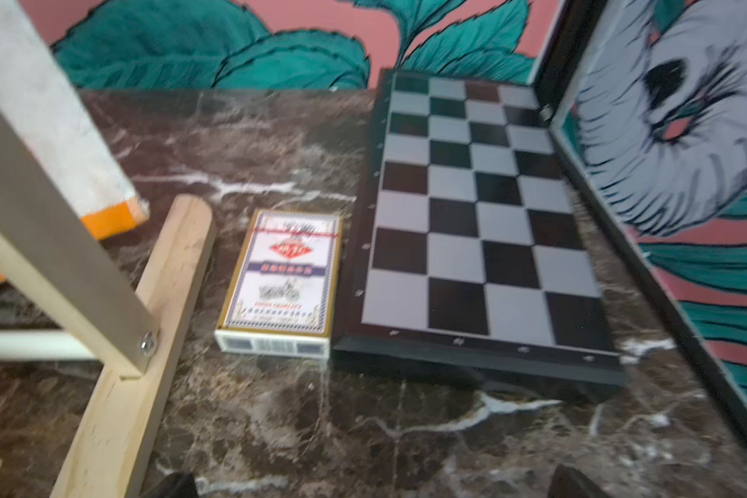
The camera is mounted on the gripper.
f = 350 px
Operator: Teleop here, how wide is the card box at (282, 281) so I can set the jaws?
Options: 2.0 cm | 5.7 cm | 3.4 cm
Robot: 5.7 cm
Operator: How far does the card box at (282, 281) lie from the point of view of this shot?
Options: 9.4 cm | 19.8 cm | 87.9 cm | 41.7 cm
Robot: 19.8 cm
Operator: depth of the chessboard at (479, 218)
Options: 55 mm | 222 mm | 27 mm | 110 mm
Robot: 222 mm
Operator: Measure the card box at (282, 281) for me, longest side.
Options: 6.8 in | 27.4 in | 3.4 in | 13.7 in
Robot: 3.4 in
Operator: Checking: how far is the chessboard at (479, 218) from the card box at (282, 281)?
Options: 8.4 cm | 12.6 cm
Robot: 12.6 cm
